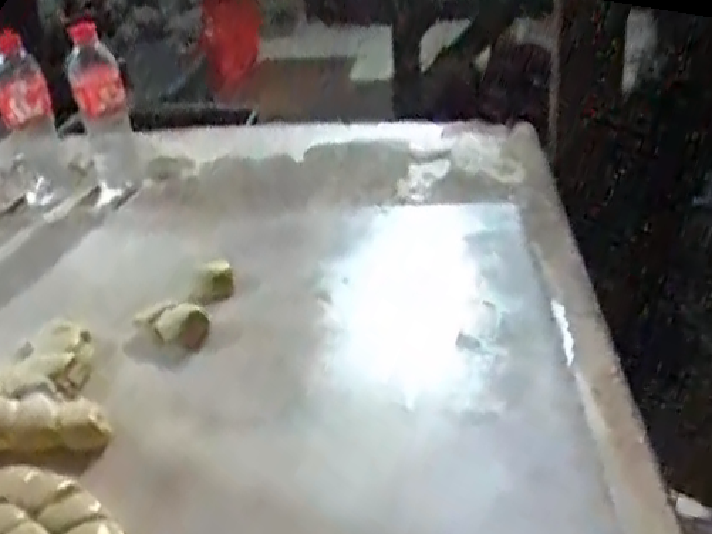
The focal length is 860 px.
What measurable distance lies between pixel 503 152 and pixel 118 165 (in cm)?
53.1

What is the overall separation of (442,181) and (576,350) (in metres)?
0.367

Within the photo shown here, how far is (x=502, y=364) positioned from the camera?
2.646ft

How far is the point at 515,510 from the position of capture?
2.373 feet

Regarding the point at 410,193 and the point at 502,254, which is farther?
the point at 410,193

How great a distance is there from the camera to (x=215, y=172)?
3.884ft

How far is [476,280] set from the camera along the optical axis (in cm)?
107.9

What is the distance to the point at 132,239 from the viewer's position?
3.846 ft

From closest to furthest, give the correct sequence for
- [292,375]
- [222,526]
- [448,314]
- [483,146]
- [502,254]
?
[222,526]
[292,375]
[502,254]
[448,314]
[483,146]

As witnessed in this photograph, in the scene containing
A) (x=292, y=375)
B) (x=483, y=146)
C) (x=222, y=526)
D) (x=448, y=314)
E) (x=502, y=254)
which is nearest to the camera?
(x=222, y=526)

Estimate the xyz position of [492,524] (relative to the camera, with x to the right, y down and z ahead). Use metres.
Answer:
(0.116, 0.220, 0.731)

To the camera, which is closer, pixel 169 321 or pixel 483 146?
pixel 169 321

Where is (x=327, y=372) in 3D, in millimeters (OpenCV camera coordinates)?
(-27, 100, 811)

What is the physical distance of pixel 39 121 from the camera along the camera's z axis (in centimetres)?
113.5

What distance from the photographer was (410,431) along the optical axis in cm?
77.1

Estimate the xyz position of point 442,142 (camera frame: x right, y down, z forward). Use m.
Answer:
(0.132, -0.190, 1.320)

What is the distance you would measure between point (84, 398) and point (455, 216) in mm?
492

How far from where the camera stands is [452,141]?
130.1 cm

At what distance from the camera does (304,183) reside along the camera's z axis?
1207mm

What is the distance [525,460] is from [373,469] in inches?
5.36

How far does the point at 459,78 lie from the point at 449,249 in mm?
950

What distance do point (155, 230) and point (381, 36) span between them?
1.133 metres
